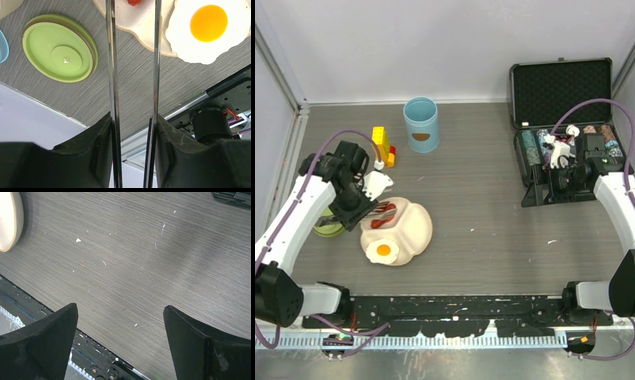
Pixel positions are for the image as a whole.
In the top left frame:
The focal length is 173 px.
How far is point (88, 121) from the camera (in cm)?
40.2
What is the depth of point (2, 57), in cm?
27.3
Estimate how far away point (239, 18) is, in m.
0.18
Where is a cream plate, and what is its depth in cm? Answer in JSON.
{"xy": [143, 31], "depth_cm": 20.4}
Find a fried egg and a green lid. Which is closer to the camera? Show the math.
Fried egg: at (208, 25), depth ~ 19.1 cm
Green lid: at (59, 47), depth ~ 25.4 cm
Comparison: 19.1 < 25.4
Closer to the camera: fried egg
